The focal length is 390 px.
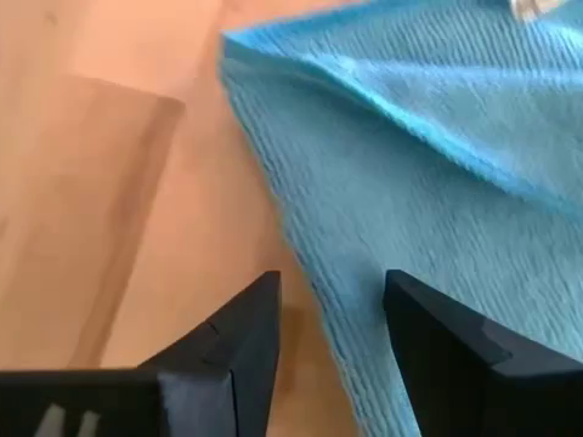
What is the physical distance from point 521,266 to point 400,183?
44 millimetres

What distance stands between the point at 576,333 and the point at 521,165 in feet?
0.17

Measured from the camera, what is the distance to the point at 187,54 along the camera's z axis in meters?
0.14

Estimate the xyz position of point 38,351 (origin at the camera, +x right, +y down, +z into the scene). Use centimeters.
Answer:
(-7.7, 4.1, 11.9)

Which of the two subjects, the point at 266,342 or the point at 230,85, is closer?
the point at 266,342

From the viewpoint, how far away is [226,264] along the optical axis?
124 millimetres

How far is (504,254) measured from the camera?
0.12m

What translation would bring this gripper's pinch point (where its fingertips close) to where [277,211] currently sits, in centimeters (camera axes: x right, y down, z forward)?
(-1.6, -2.1, 1.8)

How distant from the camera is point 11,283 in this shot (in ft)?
0.40

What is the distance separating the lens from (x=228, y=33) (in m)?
0.13

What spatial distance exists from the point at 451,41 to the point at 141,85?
10.4 cm

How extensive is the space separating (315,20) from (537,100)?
0.07 meters

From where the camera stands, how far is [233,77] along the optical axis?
0.414 ft

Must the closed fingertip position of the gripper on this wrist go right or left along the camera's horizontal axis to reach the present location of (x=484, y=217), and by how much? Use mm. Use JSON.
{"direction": "right", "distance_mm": 48}

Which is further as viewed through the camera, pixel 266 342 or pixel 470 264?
pixel 470 264

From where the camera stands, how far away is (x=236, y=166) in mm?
130

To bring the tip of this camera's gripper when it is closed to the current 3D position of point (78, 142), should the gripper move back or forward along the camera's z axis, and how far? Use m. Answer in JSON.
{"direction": "forward", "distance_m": 0.022}

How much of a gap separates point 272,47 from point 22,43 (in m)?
0.09

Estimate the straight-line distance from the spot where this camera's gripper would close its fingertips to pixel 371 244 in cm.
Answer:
1.8

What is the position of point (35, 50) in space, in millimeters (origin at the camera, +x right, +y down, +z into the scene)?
(-89, -58, 136)

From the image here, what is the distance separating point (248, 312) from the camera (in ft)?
0.25

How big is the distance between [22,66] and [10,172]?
1.49 inches

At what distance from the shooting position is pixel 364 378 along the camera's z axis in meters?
0.11

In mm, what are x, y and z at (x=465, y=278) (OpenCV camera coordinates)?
(52, 18, 116)

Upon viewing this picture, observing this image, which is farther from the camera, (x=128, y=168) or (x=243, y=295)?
(x=128, y=168)
